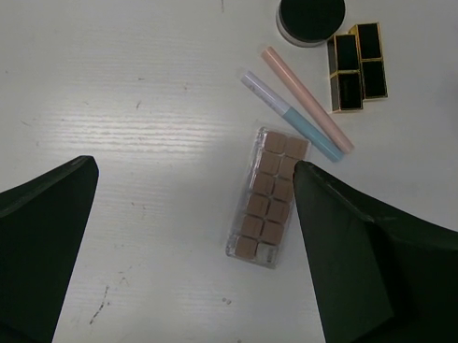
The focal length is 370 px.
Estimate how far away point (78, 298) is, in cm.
35.7
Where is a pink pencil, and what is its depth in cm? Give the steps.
Pixel: (270, 56)
Endpoints: (265, 50), (350, 151)
Apparent size = √((350 - 265)² + (151 - 50)²) = 132 px
Physical size ≈ 13.0 cm
Distance = focal length · physical size / apparent size = 370 · 13.0 / 132 = 36.4 cm
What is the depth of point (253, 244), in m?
0.347
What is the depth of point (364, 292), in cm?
8.4
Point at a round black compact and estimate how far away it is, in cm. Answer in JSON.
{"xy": [310, 15], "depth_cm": 34.7}
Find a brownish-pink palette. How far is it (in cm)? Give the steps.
Pixel: (256, 238)
Endpoints: (250, 261), (285, 134)
Apparent size = √((285 - 250)² + (261 - 134)²) = 132 px
Physical size ≈ 12.5 cm
Distance = focal length · physical size / apparent size = 370 · 12.5 / 132 = 35.0 cm
